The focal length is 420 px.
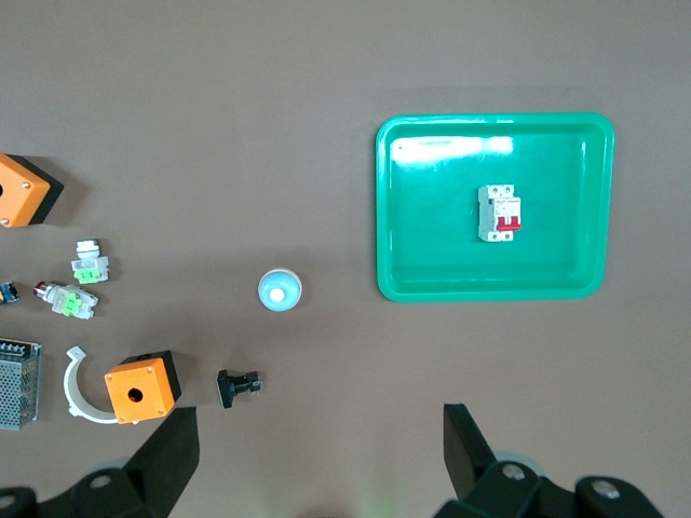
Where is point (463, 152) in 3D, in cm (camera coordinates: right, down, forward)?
(16.7, -15.6, 60.4)

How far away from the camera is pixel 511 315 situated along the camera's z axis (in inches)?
25.42

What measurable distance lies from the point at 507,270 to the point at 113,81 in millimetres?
634

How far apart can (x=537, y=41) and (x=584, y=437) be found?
621 mm

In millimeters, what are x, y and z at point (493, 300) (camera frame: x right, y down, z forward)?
(215, 59, 613)

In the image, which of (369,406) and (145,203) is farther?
(369,406)

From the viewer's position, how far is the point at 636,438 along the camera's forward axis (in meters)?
0.683

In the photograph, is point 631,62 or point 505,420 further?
point 505,420

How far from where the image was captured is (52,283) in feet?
2.022

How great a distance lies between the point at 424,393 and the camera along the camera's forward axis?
666mm

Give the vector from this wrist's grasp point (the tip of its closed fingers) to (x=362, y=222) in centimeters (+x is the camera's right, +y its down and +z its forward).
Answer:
(3.2, -11.6, 45.6)

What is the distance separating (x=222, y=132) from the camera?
597 mm

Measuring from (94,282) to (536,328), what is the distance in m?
0.683

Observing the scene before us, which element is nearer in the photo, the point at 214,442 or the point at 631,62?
the point at 631,62

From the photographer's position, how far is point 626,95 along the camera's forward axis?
0.593 metres

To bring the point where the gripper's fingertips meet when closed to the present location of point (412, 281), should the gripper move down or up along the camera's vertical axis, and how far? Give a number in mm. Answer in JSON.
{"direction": "up", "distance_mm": 29}

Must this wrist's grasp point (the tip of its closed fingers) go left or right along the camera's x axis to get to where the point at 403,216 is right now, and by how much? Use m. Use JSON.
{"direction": "right", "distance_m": 0.092}

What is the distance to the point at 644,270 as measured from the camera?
636 mm

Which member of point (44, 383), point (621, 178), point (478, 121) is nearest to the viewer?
point (478, 121)

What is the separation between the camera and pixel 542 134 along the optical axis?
0.599 meters

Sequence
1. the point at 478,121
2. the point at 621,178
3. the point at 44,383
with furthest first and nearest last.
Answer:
the point at 44,383, the point at 621,178, the point at 478,121

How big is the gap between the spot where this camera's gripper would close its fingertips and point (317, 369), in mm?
508

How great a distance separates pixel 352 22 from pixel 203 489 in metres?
0.763

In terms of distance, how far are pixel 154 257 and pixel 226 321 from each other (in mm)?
143

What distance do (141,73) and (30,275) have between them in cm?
34.7

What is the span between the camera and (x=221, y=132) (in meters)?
0.597

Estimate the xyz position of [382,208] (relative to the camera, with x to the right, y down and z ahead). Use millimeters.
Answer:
(49, -73, 589)
